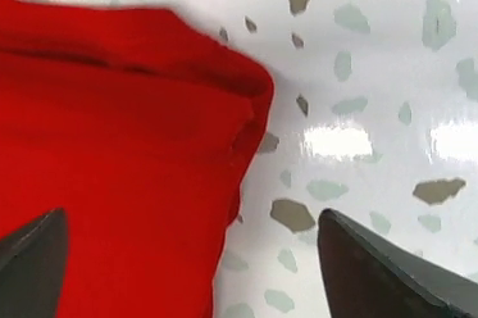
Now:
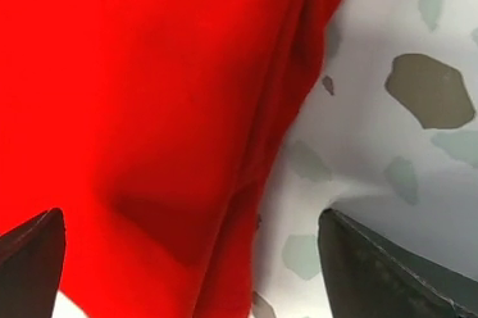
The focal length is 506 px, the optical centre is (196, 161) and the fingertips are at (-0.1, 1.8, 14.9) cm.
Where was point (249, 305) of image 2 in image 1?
out of view
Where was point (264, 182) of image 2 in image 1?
[213, 279]
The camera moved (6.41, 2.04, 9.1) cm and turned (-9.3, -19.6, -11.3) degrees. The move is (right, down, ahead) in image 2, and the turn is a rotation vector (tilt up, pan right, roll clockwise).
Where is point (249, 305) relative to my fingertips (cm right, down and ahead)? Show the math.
Match in image 1: out of view, so can't triangulate
Depth ~ 17.3 cm
Right of the camera = (x - centre x) * depth / focal length = (249 - 196) * 17.3 / 506 = 1.8 cm
Down from the camera = (y - centre y) * depth / focal length = (305 - 161) * 17.3 / 506 = 4.9 cm
Offset = (right, down, depth) - fingertips = (1.8, 4.9, 17.3) - (-0.1, 1.8, 14.9) = (1.9, 3.1, 2.4) cm
Would the fingertips close on that exact spot? no
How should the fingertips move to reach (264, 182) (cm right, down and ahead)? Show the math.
Match in image 1: (213, 279)
Lens distortion: small
With the camera's turn undone = (213, 279) rotated by (9.3, 19.6, 11.3) degrees = (375, 218)
Disparity in x = 375 - 264 = 111 px
Pixels from centre = 375 - 196 = 179 px
Depth = (focal length * move right - pixels from centre * move ahead) / disparity = (506 * 6.41 - 179 * 9.1) / 111 = (3243.46 - 1628.9) / 111 = 1614.56 / 111 = 14.5 cm
Right of the camera = (x - centre x) * depth / focal length = (264 - 196) * 14.5 / 506 = 1.9 cm
Down from the camera = (y - centre y) * depth / focal length = (182 - 161) * 14.5 / 506 = 0.6 cm
Offset = (right, down, depth) - fingertips = (1.9, 0.6, 14.5) - (-0.1, 1.8, 14.9) = (2.0, -1.2, -0.4) cm
Would the fingertips close on that exact spot? maybe
